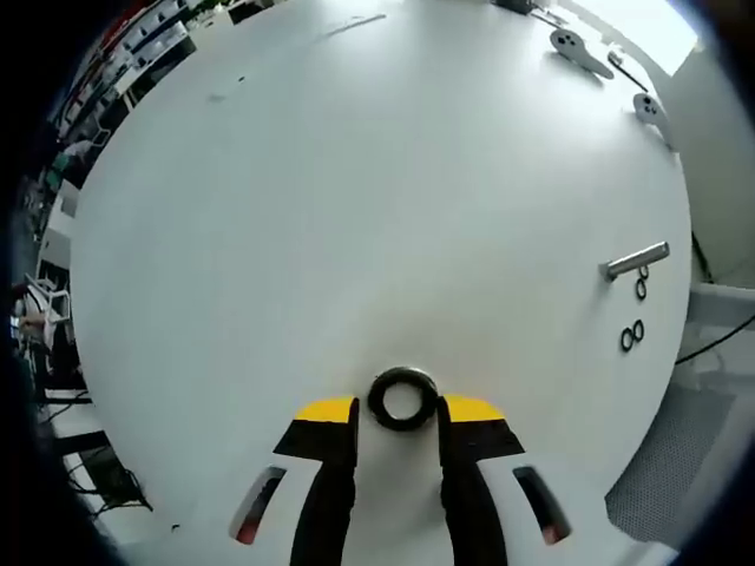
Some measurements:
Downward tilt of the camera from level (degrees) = 78
